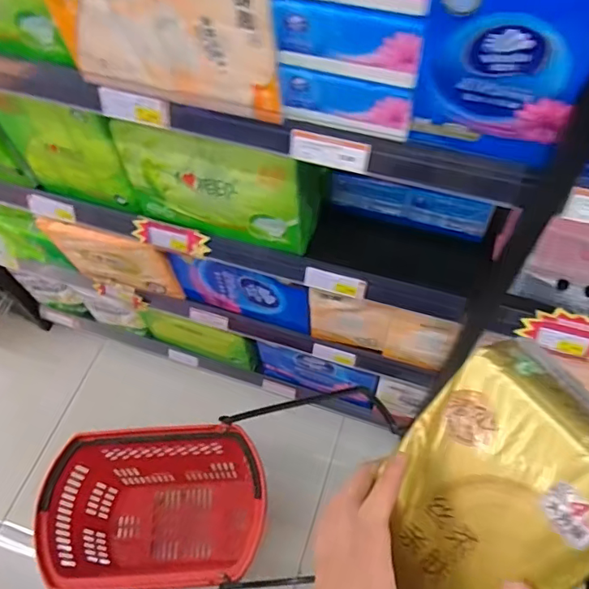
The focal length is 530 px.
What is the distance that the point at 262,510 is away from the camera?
1.091 metres

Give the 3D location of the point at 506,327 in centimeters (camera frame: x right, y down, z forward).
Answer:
(33.8, 5.2, 84.5)

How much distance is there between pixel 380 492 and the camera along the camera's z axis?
13.92 inches

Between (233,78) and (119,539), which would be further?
(119,539)

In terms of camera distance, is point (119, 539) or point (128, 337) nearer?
point (119, 539)

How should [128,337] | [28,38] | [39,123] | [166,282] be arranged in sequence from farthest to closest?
[128,337] → [166,282] → [39,123] → [28,38]

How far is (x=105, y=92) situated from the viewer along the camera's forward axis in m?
0.703

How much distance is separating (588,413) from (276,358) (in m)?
1.088

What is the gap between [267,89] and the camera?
61.2cm

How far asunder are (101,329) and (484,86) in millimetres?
1357

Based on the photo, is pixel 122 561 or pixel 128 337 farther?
pixel 128 337

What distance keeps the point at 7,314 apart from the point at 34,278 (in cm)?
25.7

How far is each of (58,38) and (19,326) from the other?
1.178m

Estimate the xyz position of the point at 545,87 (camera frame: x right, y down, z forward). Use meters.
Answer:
(0.233, -0.192, 0.491)

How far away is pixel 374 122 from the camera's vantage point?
61.1cm

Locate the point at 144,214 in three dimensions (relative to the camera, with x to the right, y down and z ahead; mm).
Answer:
(-273, -145, 962)

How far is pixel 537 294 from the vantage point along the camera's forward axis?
0.843m

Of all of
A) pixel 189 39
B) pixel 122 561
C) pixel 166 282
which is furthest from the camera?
pixel 122 561

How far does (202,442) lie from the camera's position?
49.11 inches

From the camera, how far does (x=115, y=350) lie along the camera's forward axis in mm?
1635

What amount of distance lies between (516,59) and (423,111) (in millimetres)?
116

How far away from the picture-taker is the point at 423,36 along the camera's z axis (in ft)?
1.614

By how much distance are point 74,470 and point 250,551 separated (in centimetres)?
44.5
